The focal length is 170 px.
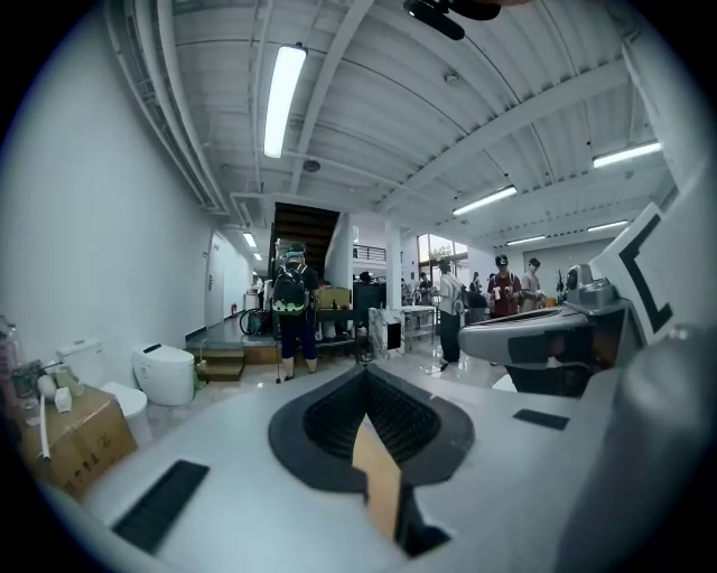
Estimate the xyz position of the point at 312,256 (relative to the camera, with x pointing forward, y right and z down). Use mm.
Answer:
(3982, -1209, -629)

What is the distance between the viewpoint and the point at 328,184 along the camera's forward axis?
100.71 inches

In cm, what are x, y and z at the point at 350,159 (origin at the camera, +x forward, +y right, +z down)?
(198.4, -15.9, -166.9)

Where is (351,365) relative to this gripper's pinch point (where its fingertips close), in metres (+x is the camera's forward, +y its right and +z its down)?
(2.212, -0.163, 1.163)

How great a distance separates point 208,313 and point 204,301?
0.36 metres

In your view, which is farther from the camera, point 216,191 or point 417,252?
point 417,252

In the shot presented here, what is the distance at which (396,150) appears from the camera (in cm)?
180.8

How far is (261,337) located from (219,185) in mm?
2674

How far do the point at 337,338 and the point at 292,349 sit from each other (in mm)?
918

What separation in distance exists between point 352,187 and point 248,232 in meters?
2.77

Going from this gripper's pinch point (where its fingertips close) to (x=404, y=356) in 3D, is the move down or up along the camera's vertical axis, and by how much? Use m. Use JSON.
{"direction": "down", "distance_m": 1.157}

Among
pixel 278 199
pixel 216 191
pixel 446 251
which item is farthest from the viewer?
pixel 446 251

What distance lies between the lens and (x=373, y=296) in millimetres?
3300

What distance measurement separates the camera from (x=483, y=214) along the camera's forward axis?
3.22 meters

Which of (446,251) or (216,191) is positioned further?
(446,251)

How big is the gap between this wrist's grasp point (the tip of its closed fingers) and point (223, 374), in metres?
2.37

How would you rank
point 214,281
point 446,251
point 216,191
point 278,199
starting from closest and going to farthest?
point 216,191 < point 278,199 < point 214,281 < point 446,251

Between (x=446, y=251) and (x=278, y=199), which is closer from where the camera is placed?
(x=278, y=199)

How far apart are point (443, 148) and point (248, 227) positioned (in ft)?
13.46

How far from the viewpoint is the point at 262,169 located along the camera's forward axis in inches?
77.86

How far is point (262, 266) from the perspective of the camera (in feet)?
17.32

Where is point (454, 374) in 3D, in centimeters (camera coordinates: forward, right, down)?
(189.1, 120.9, 120.5)

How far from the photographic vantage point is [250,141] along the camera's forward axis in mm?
1441

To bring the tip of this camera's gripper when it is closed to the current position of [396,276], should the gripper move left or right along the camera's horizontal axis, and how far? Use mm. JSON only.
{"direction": "right", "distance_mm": 666}

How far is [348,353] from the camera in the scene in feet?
8.89

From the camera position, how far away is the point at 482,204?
7.549ft

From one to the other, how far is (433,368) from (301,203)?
3.33m
